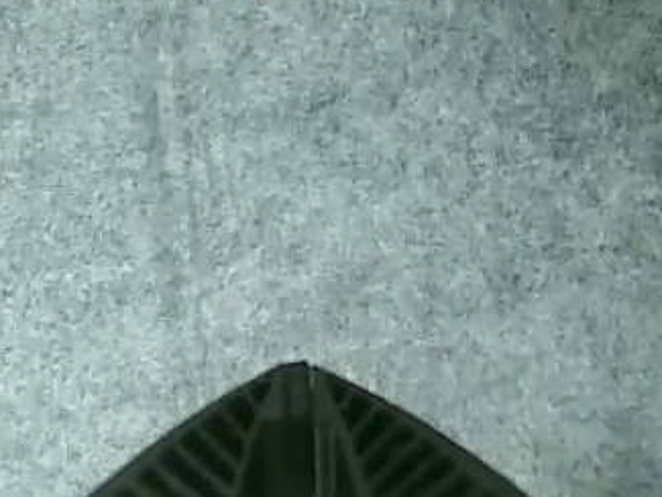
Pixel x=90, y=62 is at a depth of 23 cm.
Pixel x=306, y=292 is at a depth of 24 cm.
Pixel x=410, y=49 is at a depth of 22 cm.
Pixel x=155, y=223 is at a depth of 24 cm.
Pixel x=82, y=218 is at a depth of 24 cm.
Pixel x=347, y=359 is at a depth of 24 cm.
